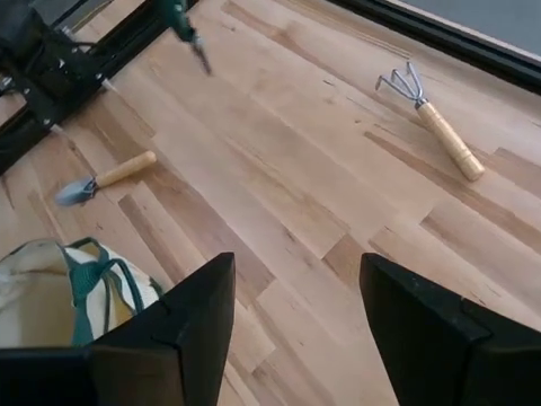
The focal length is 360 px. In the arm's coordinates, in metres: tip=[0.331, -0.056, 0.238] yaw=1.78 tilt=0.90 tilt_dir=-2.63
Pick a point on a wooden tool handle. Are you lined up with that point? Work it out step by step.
Wooden tool handle: pixel (467, 161)
Spot straight below the gripper: (383, 349)
Error right in the image ≈ 0.102 m
Error up in the image ≈ 0.160 m
Image right, in the arm's axes = (cos(yaw), sin(yaw)) = (cos(1.78), sin(1.78)) = (-0.208, 0.978)
Image up, in the arm's axes = (-sin(yaw), cos(yaw)) = (-0.978, -0.208)
Move = error right × image right + error up × image up = 0.102 × (-0.208, 0.978) + 0.160 × (-0.978, -0.208) = (-0.178, 0.066) m
Target = tip + move = (0.331, -0.056) + (-0.178, 0.066) = (0.153, 0.010) m
Length of the move = √((-0.178)² + 0.066²) = 0.190 m
Lined up (within 0.02 m)? 0.190 ≥ 0.02, so no
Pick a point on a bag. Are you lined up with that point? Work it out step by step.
Bag: pixel (58, 293)
Spot straight below the gripper: (383, 349)
Error right in the image ≈ -0.289 m
Error up in the image ≈ 0.050 m
Image right, in the arm's axes = (cos(yaw), sin(yaw)) = (cos(1.78), sin(1.78)) = (-0.208, 0.978)
Image up, in the arm's axes = (-sin(yaw), cos(yaw)) = (-0.978, -0.208)
Move = error right × image right + error up × image up = -0.289 × (-0.208, 0.978) + 0.050 × (-0.978, -0.208) = (0.011, -0.293) m
Target = tip + move = (0.331, -0.056) + (0.011, -0.293) = (0.342, -0.349) m
Length of the move = √(0.011² + (-0.293)²) = 0.293 m
Lined up (within 0.02 m)? 0.293 ≥ 0.02, so no
